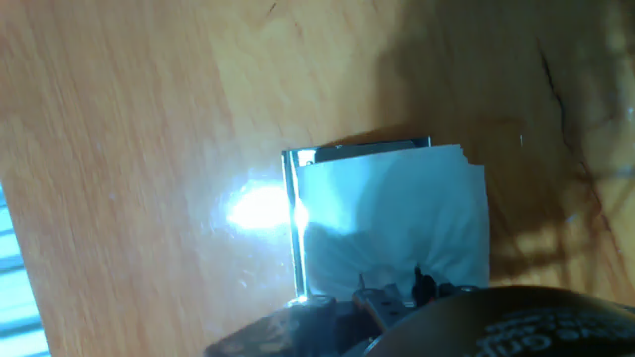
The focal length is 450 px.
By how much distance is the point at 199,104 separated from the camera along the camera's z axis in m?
0.276

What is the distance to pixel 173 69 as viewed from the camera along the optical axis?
0.274m

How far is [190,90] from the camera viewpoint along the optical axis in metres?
0.275

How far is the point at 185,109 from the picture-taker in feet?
0.905

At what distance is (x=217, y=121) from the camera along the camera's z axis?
277mm

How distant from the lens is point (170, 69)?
274 millimetres
